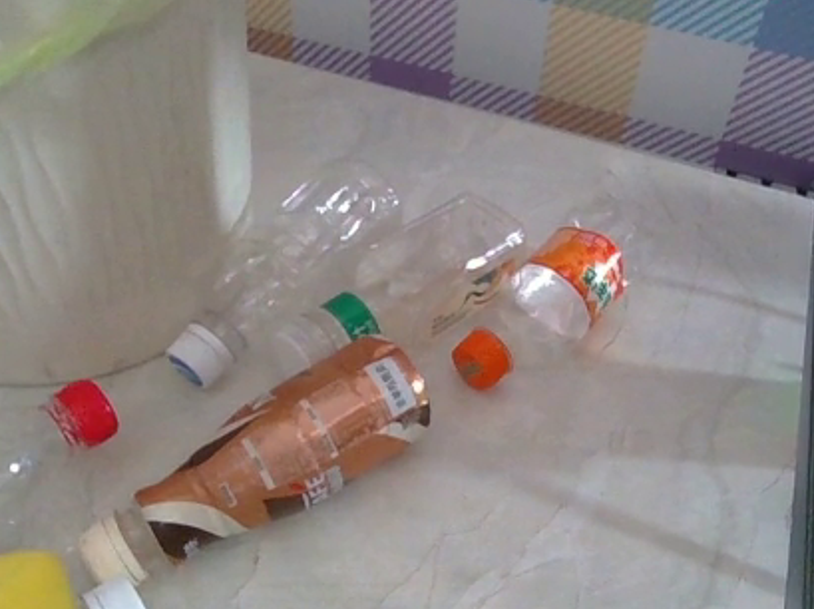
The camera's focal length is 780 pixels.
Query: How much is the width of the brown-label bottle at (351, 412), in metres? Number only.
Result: 0.053
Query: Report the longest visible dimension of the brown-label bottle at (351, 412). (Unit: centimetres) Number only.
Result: 13.3
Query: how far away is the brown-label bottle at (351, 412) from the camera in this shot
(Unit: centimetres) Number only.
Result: 35.5
